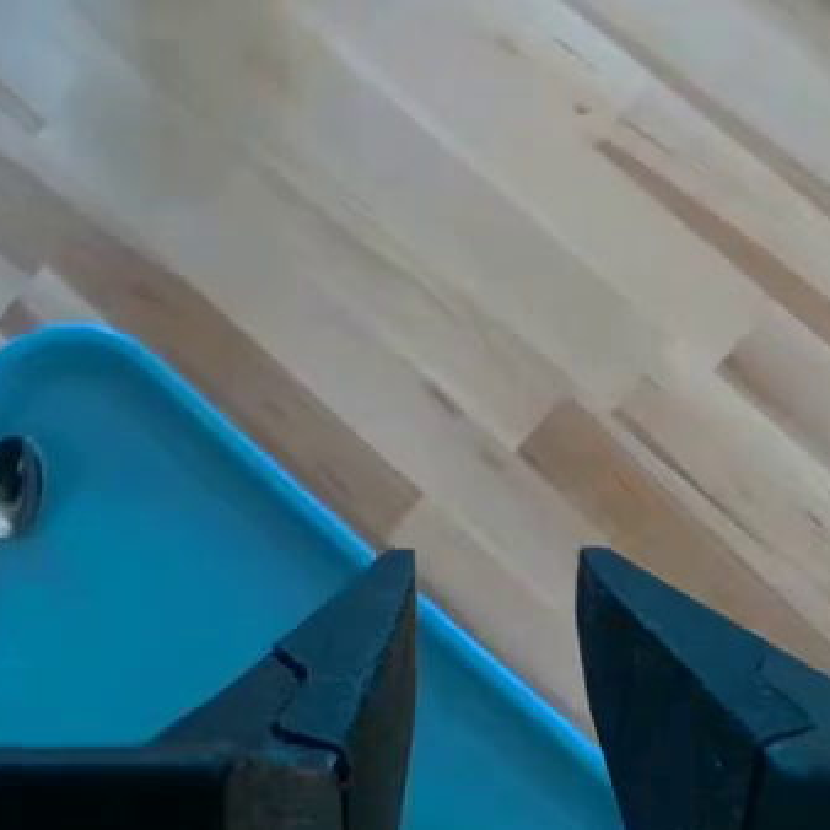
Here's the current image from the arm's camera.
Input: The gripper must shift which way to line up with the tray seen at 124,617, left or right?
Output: left
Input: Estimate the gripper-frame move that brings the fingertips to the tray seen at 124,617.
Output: 16.9 cm left, 17.3 cm down and 25.7 cm forward
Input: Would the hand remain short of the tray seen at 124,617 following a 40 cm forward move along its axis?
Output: no
